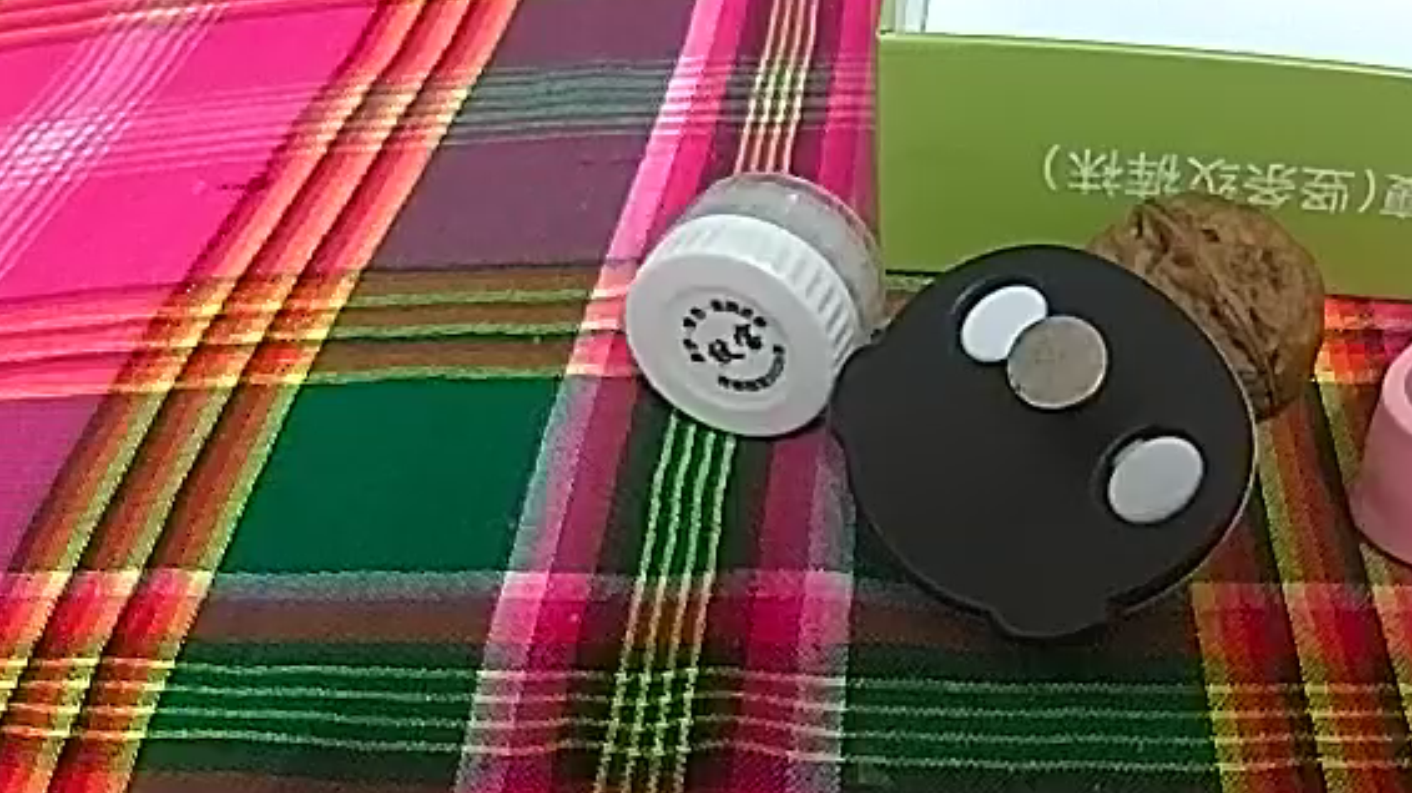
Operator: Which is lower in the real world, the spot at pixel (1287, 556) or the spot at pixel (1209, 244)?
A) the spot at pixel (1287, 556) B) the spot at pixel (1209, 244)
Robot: A
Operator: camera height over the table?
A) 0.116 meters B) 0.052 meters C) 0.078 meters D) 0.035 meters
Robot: A
